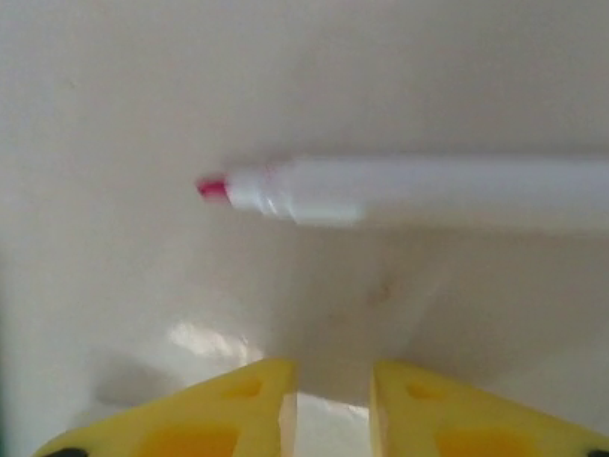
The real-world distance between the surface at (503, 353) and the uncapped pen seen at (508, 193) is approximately 0.024 m.
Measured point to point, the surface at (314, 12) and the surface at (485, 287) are 0.046 m apart.
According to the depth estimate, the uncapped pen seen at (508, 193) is 0.080 m from the camera.
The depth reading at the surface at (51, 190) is 0.103 m.
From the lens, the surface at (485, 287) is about 0.085 m away.
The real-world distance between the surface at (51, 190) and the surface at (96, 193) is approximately 0.009 m.
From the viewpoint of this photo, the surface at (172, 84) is 0.090 m away.
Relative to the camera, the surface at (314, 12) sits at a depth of 0.080 m.
